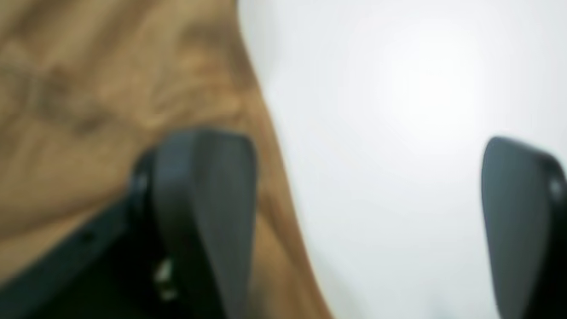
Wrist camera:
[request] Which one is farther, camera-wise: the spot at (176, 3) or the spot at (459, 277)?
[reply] spot at (176, 3)
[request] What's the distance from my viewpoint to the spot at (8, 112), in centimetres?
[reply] 22.8
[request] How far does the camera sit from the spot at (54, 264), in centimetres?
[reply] 7.5
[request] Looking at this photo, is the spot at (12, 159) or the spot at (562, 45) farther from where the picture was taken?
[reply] spot at (12, 159)
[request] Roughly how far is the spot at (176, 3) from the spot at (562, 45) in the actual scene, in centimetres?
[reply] 16.7
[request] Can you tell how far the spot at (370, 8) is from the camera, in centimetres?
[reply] 20.2
